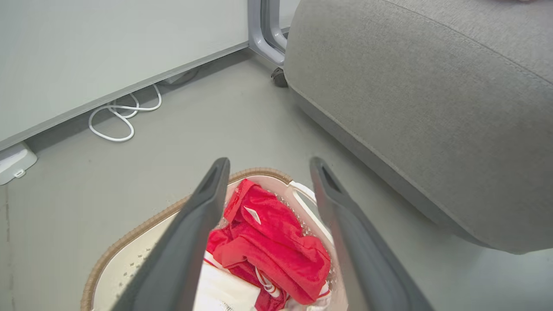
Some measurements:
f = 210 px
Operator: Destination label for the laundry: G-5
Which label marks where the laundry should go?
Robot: The laundry should go to G-5.
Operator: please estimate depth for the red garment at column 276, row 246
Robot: About 32.2 cm.
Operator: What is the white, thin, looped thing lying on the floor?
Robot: A white cable.
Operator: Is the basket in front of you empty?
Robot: No, there are clothes or cloths in the basket.
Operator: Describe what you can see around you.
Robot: A basket holding red and white fabric sits on a grey floor, between the two fingers of my gripper. A large grey upholstered piece of furniture is on the right, and a pale panel stands at the upper left with a white cable on the floor beside it.
